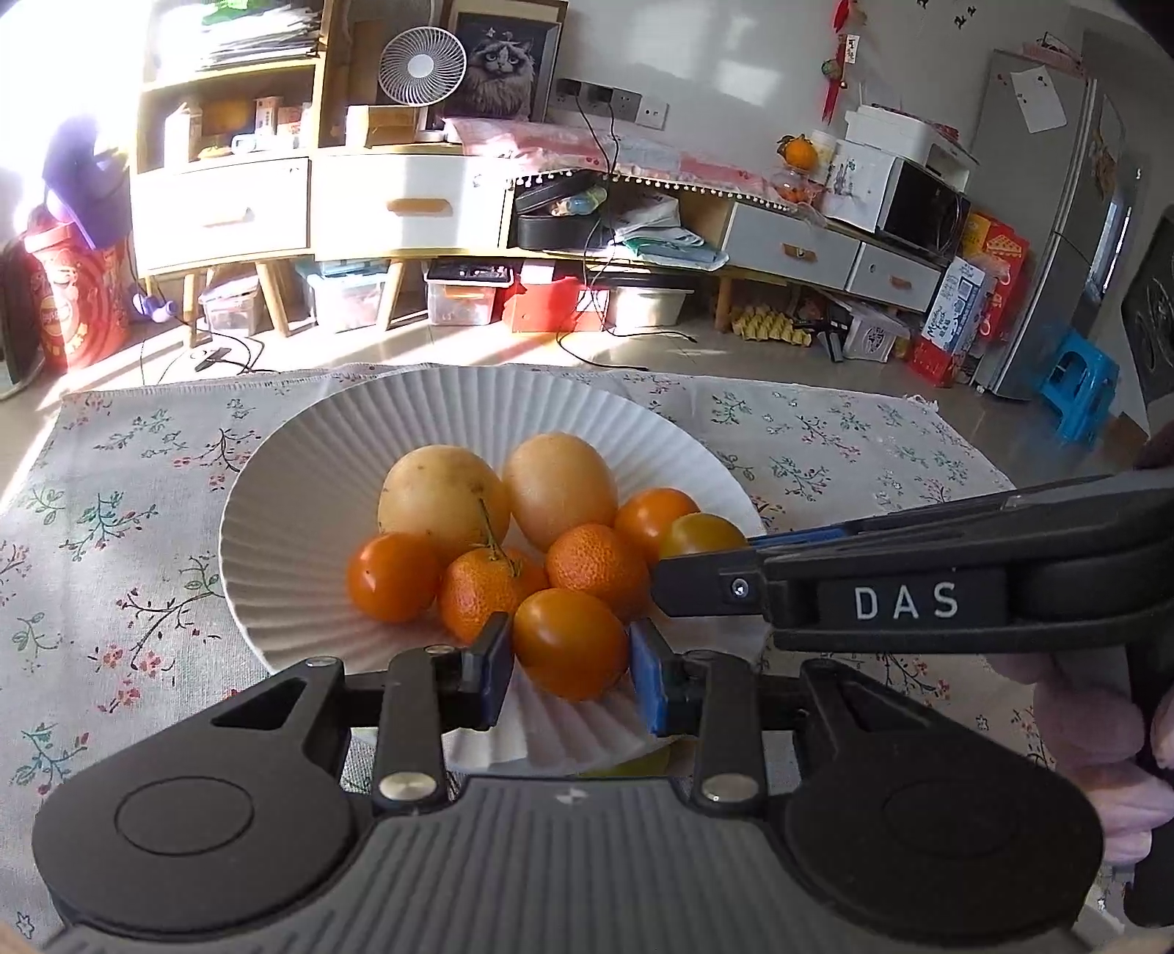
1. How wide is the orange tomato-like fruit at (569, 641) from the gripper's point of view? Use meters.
Approximately 0.027 meters
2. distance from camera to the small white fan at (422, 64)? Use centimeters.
Approximately 63.1 centimeters
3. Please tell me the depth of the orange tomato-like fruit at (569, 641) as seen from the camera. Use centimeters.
Approximately 11.4 centimeters
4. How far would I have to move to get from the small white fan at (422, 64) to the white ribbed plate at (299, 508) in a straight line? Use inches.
Approximately 33.5 inches
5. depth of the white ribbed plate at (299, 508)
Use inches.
Approximately 6.0 inches
